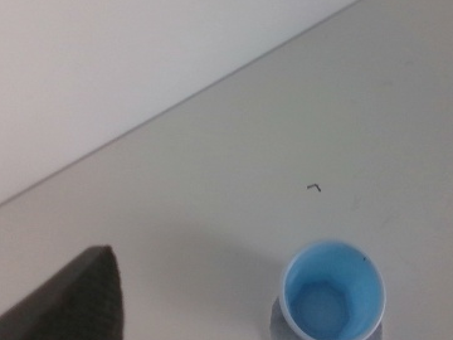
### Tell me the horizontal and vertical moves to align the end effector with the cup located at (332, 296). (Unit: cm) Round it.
4 centimetres to the right; 22 centimetres down.

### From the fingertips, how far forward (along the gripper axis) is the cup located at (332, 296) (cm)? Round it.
28 centimetres.

